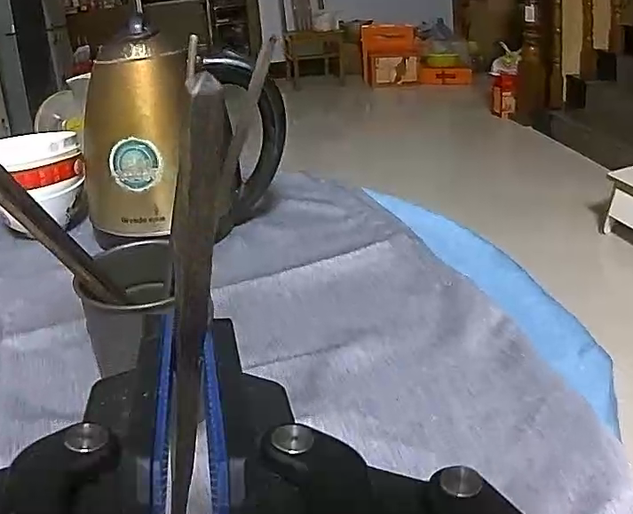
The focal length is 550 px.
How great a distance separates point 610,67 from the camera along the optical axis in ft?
9.184

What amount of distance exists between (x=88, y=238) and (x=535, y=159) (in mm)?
2451

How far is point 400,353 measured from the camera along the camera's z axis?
394 mm

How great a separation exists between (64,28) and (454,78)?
3.114m

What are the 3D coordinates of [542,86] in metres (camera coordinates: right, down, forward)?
(1.391, -0.938, 2.954)

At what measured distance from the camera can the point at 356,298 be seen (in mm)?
458

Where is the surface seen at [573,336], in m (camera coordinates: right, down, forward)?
(0.203, 0.066, 0.392)

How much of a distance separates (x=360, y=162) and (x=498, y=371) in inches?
90.57

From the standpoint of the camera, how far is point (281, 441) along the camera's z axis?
3.15 inches

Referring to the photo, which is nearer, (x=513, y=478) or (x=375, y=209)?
(x=513, y=478)

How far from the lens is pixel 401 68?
4.119 metres

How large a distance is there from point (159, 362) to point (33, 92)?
10.334 feet

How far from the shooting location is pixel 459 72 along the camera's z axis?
161.94 inches

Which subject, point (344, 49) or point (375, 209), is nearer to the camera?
point (375, 209)

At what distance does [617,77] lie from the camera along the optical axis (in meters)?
2.685

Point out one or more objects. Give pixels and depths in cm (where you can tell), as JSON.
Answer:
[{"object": "brass electric kettle", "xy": [131, 139], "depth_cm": 47.5}, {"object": "dark chopstick", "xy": [202, 201]}]

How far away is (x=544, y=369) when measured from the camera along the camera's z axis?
0.354 metres

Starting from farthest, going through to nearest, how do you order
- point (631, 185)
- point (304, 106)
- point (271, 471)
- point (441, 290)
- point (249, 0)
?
1. point (249, 0)
2. point (304, 106)
3. point (631, 185)
4. point (441, 290)
5. point (271, 471)
